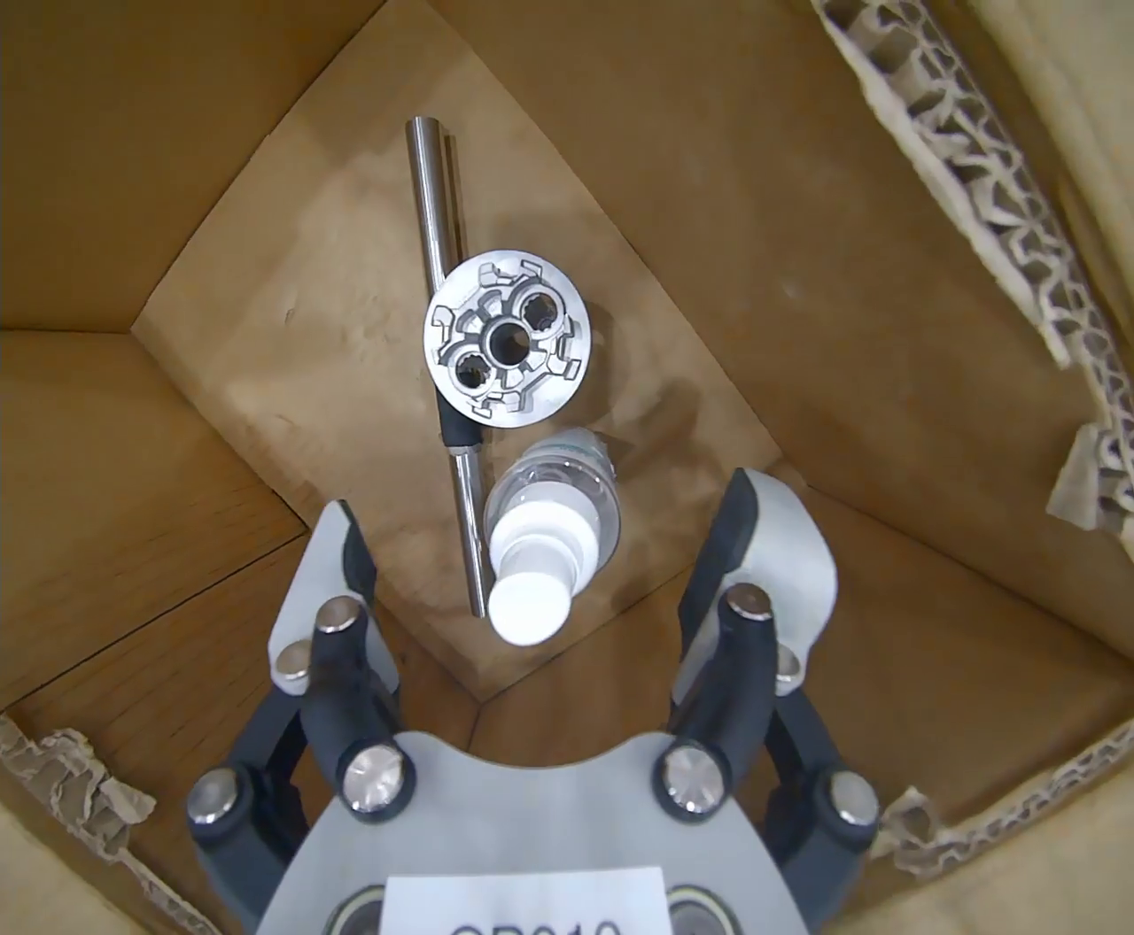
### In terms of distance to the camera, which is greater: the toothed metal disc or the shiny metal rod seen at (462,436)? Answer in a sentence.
I'd go with the shiny metal rod.

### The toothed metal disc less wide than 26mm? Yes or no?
no

